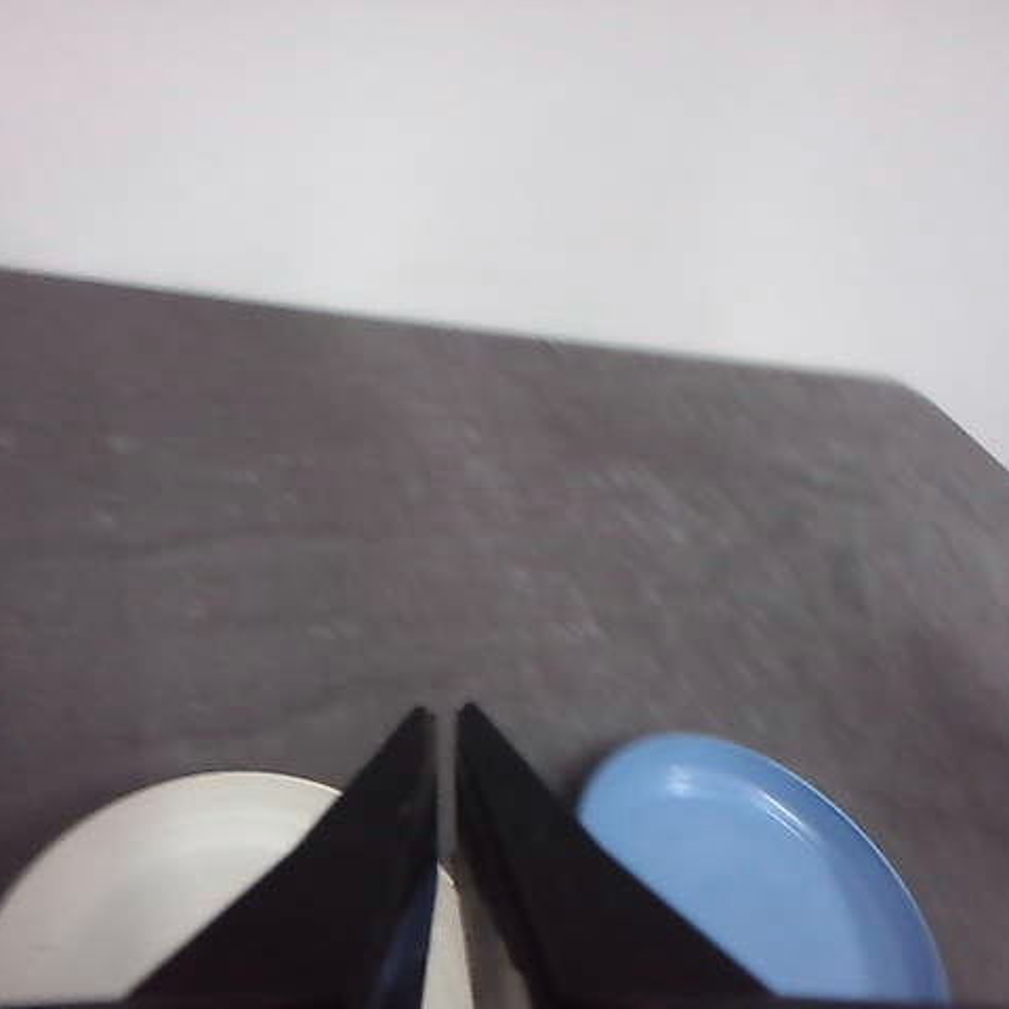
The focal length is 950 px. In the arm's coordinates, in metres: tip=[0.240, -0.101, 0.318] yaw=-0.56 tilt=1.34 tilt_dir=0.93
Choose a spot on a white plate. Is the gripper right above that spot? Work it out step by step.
White plate: pixel (120, 892)
Spot straight below the gripper: below the picture
Gap right in the picture ≈ -0.049 m
Gap up in the picture ≈ 0.149 m
Picture right, in the arm's axes = (cos(yaw), sin(yaw)) = (cos(-0.56), sin(-0.56)) = (0.847, -0.531)
Picture up, in the arm's axes = (-sin(yaw), cos(yaw)) = (0.531, 0.847)
Move = gap right * picture right + gap up * picture up = -0.049 * (0.847, -0.531) + 0.149 * (0.531, 0.847) = (0.038, 0.152) m
Target = tip + move = (0.240, -0.101) + (0.038, 0.152) = (0.278, 0.051) m
Distance to move = sqrt(0.038^2 + 0.152^2) = 0.157 m
Lined up (within 0.02 m)? 0.157 >= 0.02, so no
